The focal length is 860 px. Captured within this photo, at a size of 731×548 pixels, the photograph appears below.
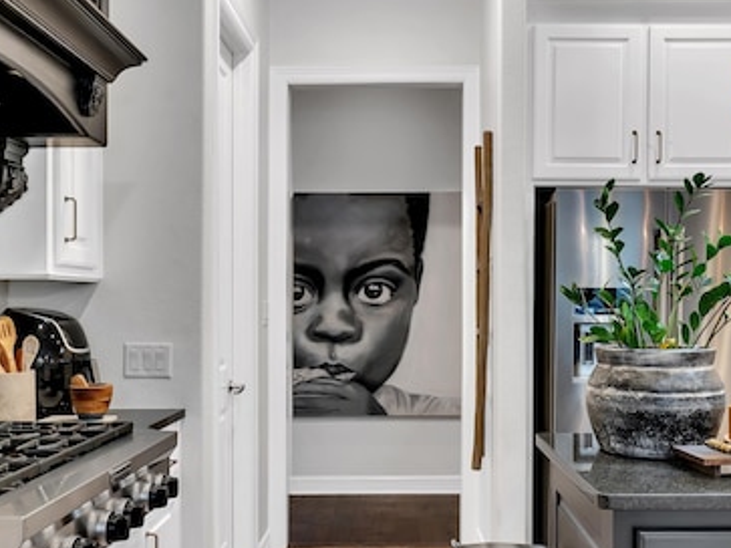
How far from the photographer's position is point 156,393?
289 cm

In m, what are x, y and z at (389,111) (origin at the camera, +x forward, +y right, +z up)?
(5.60, 0.16, 1.04)

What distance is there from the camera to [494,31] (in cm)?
354

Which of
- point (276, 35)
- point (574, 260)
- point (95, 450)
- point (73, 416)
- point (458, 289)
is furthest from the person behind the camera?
point (458, 289)

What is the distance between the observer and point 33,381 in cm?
238

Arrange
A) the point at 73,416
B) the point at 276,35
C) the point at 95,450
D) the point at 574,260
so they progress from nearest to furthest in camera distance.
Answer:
1. the point at 95,450
2. the point at 73,416
3. the point at 574,260
4. the point at 276,35

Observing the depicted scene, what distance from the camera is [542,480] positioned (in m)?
3.51

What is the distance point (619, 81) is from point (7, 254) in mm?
2535

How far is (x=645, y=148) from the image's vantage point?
368 cm

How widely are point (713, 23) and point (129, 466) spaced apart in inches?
123

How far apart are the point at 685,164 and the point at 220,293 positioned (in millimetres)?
2062

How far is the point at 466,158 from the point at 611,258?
3.64ft

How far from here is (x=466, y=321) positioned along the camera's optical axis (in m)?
4.22

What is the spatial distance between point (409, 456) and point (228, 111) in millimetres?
2765

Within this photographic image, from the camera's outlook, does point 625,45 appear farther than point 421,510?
No

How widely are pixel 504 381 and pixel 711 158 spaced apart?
1.40 m

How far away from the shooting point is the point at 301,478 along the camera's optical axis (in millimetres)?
5632

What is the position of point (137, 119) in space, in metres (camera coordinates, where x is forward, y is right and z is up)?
(2.95, -0.75, 0.51)

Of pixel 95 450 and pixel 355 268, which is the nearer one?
pixel 95 450

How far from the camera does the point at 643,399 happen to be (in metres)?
1.88

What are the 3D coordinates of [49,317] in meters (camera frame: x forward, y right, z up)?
(2.68, -0.95, -0.13)

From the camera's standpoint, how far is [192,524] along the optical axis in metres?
2.87

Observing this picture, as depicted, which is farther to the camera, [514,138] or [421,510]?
[421,510]
